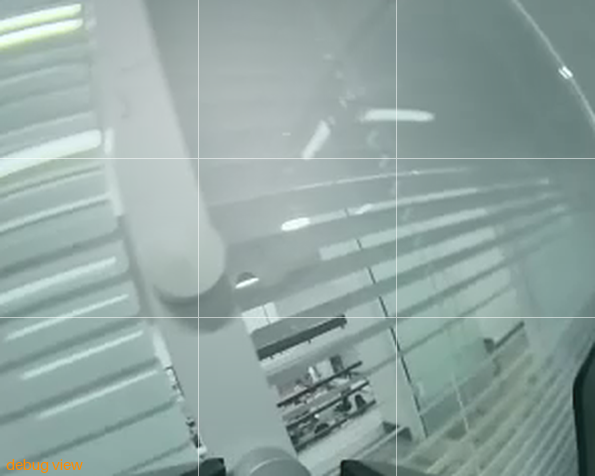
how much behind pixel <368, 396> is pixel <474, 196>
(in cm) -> 11.4
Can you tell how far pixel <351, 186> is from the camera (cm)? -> 20.7
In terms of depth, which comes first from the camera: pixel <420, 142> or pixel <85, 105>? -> pixel <85, 105>
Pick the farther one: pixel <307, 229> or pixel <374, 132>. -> pixel <374, 132>
